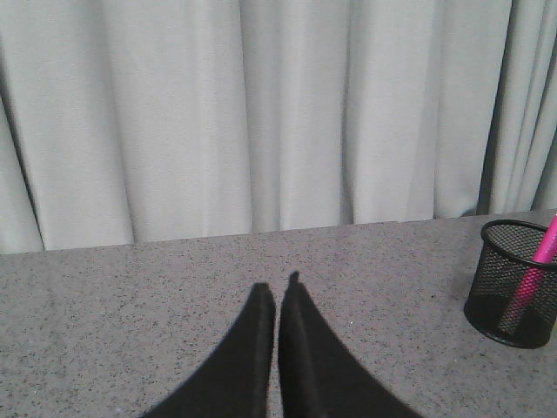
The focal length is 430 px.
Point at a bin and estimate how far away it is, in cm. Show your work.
Position in the image: (492, 288)
Opposite edges: (503, 343), (530, 223)
Span in pixels = sqrt((530 - 503)^2 + (343 - 223)^2) = 123 px
True span ≈ 12.3 cm
Distance from the camera = focal length * true span / span in pixels = 430 * 12.3 / 123 = 43.0 cm
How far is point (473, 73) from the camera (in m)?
0.612
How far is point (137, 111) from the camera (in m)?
0.527
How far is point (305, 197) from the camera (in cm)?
60.5
